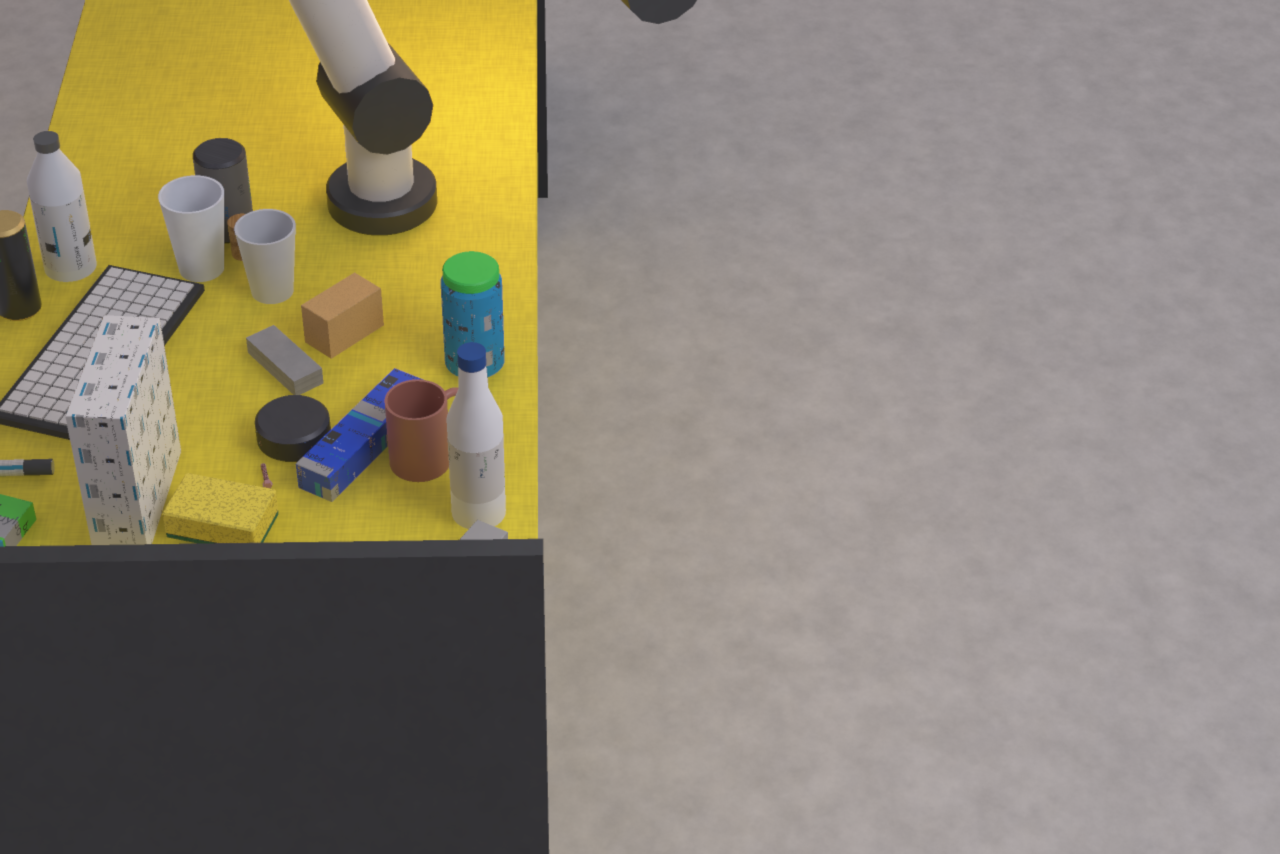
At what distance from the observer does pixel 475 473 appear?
243.1cm

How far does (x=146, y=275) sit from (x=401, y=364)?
35.8 cm

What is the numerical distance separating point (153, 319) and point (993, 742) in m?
1.501

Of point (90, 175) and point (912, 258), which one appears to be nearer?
point (90, 175)

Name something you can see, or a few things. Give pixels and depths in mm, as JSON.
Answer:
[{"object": "box", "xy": [124, 431], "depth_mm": 2333}, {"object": "sponge", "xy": [219, 511], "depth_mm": 2449}]

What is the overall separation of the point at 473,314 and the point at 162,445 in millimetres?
385

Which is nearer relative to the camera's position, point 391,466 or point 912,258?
point 391,466

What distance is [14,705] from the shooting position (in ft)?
6.558

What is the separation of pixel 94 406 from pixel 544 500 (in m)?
1.450

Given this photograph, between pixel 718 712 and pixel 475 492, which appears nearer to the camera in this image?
pixel 475 492

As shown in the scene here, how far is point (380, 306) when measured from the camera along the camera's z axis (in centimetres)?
273.0

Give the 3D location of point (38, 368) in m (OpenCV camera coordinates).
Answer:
(-0.709, -0.069, 2.657)

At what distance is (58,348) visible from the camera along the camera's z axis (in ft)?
8.809

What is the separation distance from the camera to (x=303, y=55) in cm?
320.9

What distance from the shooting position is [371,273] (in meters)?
2.831

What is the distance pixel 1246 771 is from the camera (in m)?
3.307

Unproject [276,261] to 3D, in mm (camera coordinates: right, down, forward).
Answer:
(-440, -201, 2733)

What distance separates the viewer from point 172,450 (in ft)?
8.317
